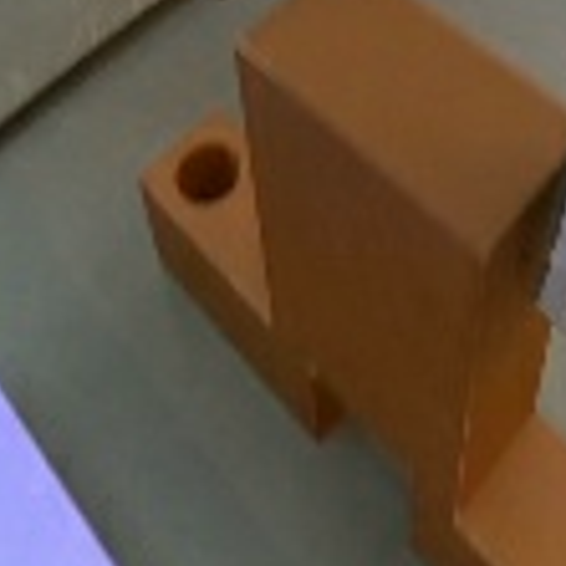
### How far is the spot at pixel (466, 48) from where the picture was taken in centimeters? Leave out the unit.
14

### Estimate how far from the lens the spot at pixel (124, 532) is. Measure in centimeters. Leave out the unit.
22

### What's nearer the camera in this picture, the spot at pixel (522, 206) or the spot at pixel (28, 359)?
spot at pixel (522, 206)

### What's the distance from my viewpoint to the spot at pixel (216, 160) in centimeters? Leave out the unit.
24

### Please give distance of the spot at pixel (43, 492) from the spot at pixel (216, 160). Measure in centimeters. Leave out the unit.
10

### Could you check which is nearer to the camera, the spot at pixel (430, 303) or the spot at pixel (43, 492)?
spot at pixel (430, 303)

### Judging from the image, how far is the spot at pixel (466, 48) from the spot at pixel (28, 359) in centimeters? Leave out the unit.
16

